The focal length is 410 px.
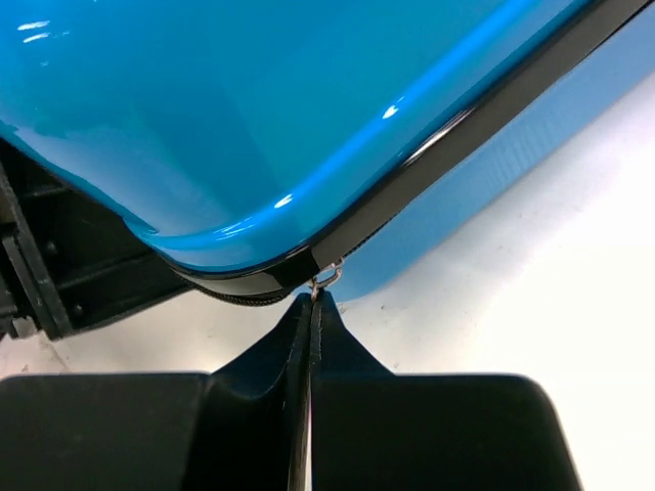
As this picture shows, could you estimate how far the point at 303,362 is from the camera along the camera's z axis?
0.09 meters

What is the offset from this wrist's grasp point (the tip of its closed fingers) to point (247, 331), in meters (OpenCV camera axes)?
(-0.049, 0.036, 0.119)

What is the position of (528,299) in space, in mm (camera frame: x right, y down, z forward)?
(103, 26, 209)

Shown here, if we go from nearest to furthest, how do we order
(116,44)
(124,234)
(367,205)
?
1. (116,44)
2. (367,205)
3. (124,234)

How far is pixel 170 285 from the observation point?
197mm

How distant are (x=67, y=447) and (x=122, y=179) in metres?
0.06

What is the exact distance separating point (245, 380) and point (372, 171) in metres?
0.06

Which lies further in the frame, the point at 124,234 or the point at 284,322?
the point at 124,234

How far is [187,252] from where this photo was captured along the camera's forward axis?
10.3 cm

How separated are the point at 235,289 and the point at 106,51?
69mm

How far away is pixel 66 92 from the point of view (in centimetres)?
6.3

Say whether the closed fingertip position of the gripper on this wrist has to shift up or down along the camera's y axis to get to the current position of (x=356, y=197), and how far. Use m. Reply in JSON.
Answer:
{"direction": "up", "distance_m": 0.033}

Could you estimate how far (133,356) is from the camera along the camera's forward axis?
11.76 inches

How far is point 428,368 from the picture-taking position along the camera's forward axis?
21.7cm

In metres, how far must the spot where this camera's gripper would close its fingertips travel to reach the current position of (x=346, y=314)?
0.10

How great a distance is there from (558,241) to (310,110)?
0.590ft

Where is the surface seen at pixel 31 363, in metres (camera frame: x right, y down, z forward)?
(-0.250, 0.097, 0.335)

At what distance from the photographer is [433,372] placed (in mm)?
215

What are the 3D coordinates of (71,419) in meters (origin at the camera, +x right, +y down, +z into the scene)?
(-0.020, 0.013, 0.031)

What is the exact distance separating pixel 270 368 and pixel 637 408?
0.18 m

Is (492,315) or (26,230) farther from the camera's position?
(492,315)

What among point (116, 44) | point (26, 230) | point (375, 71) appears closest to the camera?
point (116, 44)

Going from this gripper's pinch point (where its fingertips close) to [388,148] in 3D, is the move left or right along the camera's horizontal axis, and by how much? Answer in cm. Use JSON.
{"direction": "right", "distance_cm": 2.0}

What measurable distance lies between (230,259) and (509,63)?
0.282 ft

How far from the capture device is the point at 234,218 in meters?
0.10

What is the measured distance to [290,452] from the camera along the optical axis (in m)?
0.06
